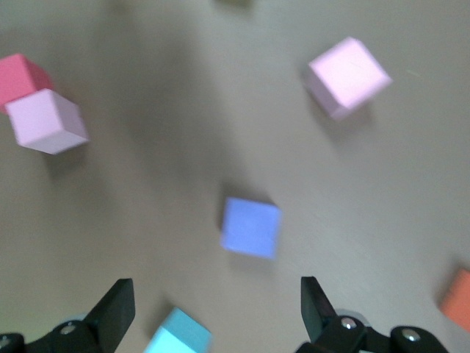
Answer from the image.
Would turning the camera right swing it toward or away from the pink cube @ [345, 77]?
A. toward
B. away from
A. toward
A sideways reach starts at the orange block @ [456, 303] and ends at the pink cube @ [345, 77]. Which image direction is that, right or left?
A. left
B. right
A. left
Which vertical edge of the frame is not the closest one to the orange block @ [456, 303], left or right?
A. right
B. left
B. left
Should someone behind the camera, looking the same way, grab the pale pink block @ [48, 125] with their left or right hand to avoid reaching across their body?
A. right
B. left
B. left
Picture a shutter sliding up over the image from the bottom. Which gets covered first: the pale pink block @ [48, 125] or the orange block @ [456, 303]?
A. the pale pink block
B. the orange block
B. the orange block
